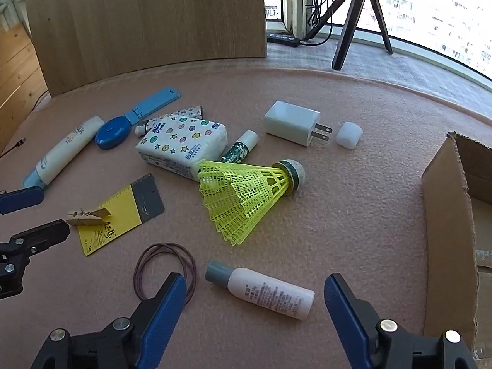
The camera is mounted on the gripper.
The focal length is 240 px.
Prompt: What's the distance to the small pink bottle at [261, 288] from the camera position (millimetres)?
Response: Around 142 millimetres

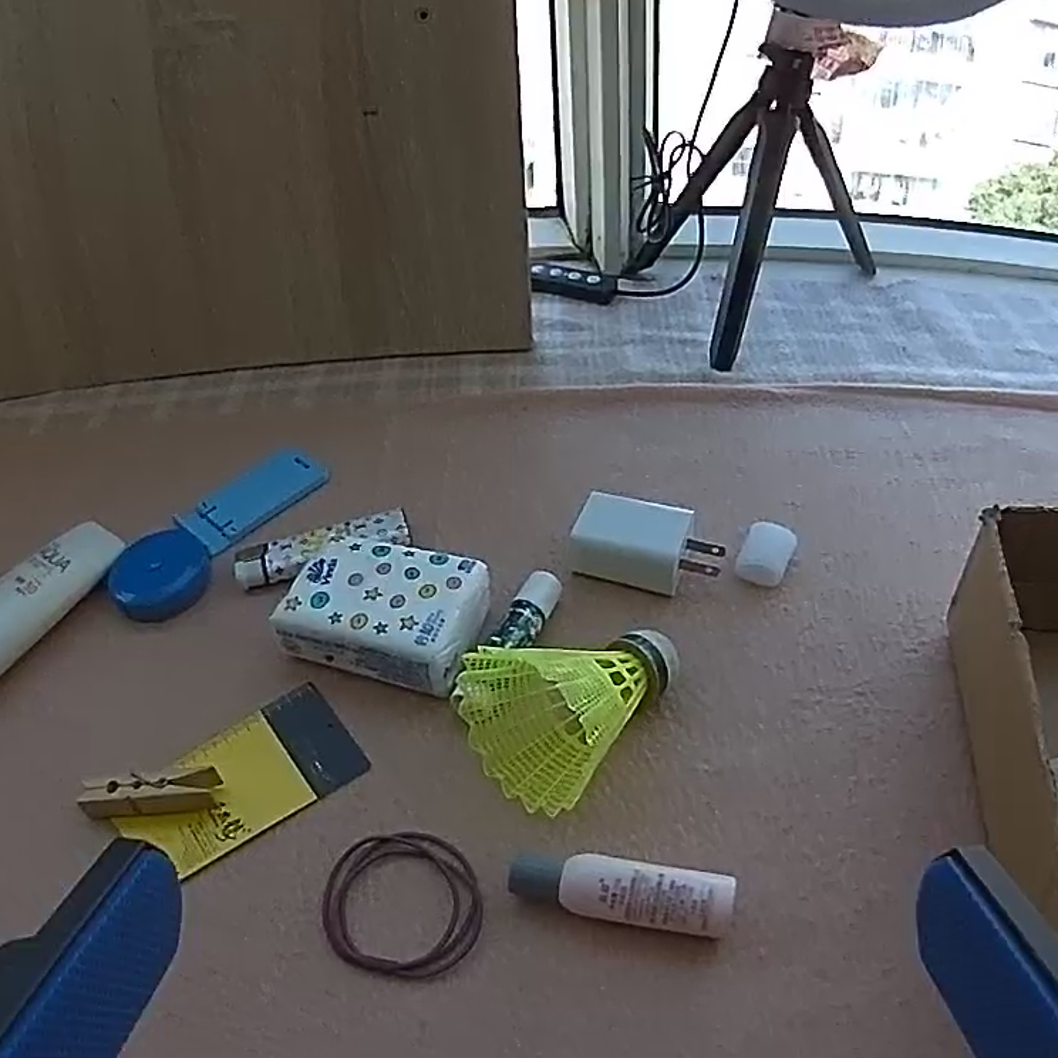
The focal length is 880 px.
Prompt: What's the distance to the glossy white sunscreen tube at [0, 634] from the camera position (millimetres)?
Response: Around 339 millimetres

